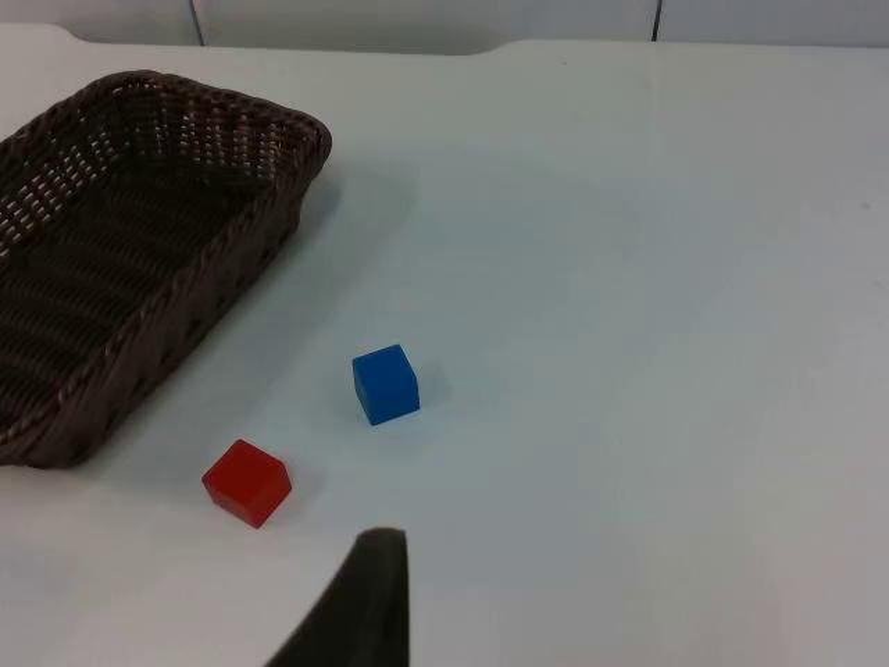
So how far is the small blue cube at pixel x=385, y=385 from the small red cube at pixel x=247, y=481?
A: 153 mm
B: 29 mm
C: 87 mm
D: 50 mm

C

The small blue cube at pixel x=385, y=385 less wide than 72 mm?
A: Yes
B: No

A

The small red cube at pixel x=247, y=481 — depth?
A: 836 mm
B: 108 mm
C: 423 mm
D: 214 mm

C

